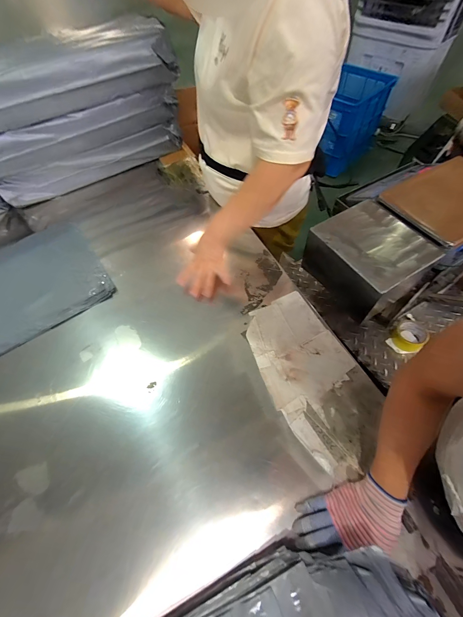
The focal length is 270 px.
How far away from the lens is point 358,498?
42.9cm

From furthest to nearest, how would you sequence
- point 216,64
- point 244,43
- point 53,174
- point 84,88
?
point 53,174, point 84,88, point 216,64, point 244,43

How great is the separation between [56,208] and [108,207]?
0.566ft

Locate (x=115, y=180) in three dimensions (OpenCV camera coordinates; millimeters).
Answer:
(-428, -474, 992)

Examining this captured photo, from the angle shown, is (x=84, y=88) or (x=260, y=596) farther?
(x=84, y=88)

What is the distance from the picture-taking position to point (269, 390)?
54.8 centimetres

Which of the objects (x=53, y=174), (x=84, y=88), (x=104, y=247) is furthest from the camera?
(x=104, y=247)

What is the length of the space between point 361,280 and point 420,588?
52.0cm

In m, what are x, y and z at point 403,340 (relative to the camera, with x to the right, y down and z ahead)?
(0.553, 0.103, 0.860)

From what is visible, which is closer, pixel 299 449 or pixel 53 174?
pixel 299 449

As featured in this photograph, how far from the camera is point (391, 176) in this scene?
87.3cm

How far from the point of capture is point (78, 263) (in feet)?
2.432

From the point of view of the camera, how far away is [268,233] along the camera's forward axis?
80.0 centimetres

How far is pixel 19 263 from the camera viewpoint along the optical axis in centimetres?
75.6

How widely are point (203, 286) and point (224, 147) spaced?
0.342 metres

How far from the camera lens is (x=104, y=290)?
0.695 metres

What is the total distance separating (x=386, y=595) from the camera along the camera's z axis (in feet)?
1.200

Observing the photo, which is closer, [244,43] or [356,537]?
[356,537]

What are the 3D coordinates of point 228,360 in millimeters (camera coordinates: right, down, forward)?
(-6, 113, 579)

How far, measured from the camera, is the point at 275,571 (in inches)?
14.93

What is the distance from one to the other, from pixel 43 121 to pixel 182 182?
41.9 cm

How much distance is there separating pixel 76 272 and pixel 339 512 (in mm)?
787

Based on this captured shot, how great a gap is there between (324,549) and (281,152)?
2.171 feet
